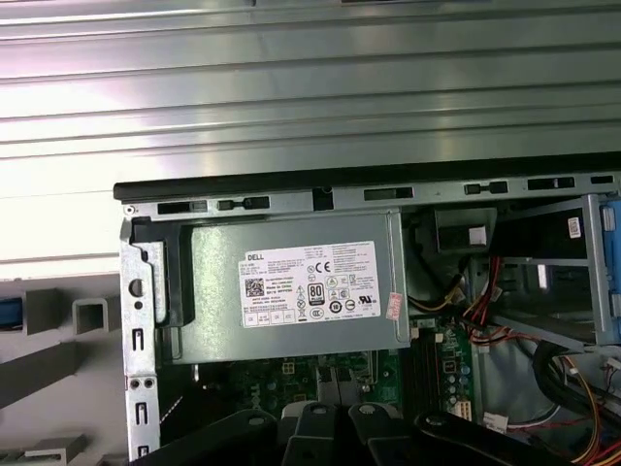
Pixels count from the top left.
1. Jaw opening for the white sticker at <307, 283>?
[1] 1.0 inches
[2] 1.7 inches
2
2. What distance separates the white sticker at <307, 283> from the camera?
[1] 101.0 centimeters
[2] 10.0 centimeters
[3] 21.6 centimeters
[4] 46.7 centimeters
3
